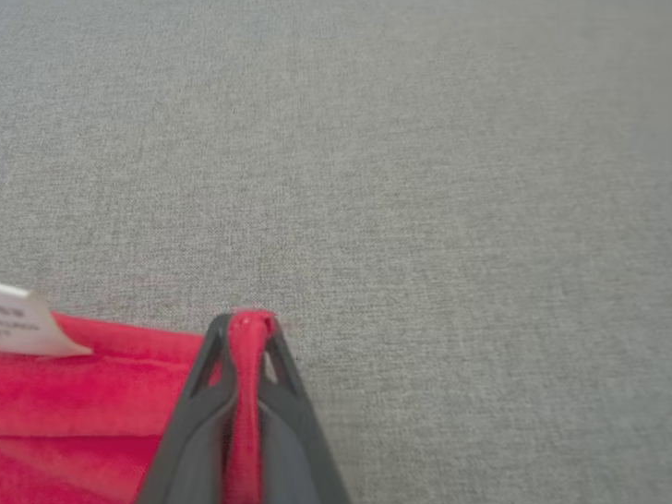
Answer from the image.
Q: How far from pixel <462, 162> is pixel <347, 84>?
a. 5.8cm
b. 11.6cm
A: a.
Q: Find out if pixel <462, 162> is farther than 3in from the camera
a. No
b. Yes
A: b.
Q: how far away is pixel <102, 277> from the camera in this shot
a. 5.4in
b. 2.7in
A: a.
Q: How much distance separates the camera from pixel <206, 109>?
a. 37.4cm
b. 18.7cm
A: b.
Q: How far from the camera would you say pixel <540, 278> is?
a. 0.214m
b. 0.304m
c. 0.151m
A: c.
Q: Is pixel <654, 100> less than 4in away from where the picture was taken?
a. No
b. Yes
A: a.
